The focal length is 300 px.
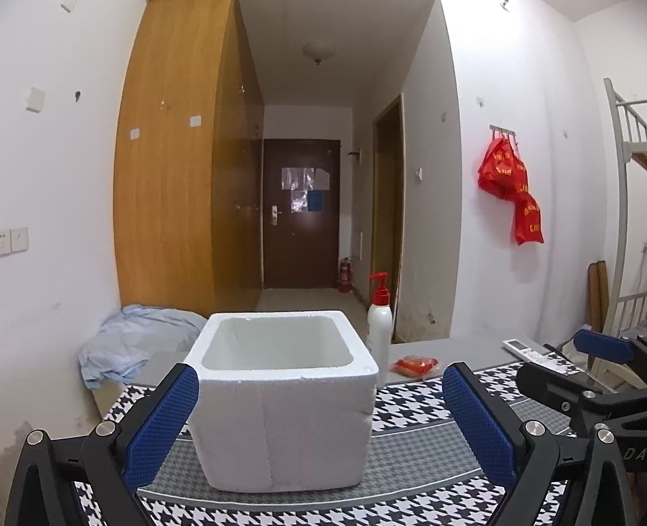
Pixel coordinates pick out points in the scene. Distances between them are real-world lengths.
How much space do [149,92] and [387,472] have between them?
5.947 ft

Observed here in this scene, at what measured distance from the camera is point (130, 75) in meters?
1.161

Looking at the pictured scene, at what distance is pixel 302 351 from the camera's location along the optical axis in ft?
1.269

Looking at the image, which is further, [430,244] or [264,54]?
[264,54]

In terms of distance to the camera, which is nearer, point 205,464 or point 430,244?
point 205,464

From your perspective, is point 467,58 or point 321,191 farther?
point 321,191

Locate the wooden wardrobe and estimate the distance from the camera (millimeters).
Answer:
(178, 146), 1287 millimeters

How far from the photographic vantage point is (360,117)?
336.7cm

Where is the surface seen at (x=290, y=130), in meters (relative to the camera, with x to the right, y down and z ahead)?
(-0.447, -1.811, 3.731)

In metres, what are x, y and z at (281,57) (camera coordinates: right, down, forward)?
(-0.395, -1.971, 2.308)

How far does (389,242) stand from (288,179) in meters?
1.700

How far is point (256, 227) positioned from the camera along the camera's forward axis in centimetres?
337.5

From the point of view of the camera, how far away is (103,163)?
3.759 feet

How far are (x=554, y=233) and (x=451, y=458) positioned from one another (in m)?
1.853

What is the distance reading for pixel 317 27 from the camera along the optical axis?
70.56 inches

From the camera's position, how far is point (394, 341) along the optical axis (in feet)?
7.650

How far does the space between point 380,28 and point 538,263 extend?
204.7 cm

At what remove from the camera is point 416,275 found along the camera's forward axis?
1.988 meters
